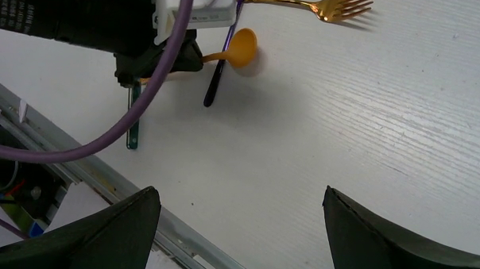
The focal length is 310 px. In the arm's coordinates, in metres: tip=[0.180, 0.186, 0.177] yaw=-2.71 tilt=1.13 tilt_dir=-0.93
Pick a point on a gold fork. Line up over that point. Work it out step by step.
Gold fork: pixel (330, 9)
Spot straight below the gripper: (317, 208)
Offset right in the image ≈ 0.024 m
Offset up in the image ≈ 0.202 m
Image right, in the arm's axes = (cos(yaw), sin(yaw)) = (cos(-2.71), sin(-2.71)) = (-0.908, -0.418)
Image up, in the arm's axes = (-sin(yaw), cos(yaw)) = (0.418, -0.908)
Move = offset right × image right + offset up × image up = 0.024 × (-0.908, -0.418) + 0.202 × (0.418, -0.908) = (0.063, -0.193) m
Goal = tip + move = (0.180, 0.186) + (0.063, -0.193) = (0.243, -0.007) m
Length of the move = √(0.063² + (-0.193)²) = 0.203 m
Lined up to begin with (within 0.02 m)? 0.203 ≥ 0.02, so no
